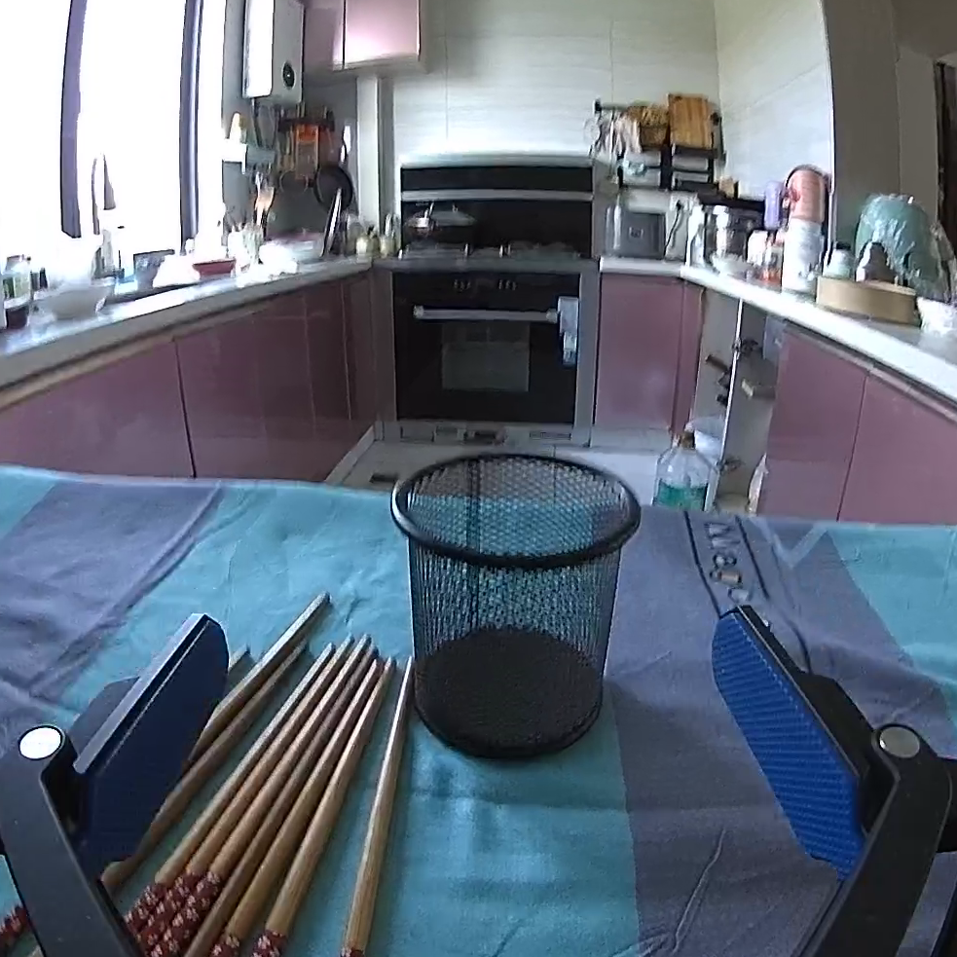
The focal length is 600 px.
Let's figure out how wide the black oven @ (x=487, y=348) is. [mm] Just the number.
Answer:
747
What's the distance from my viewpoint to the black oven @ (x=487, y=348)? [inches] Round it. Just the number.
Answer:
92
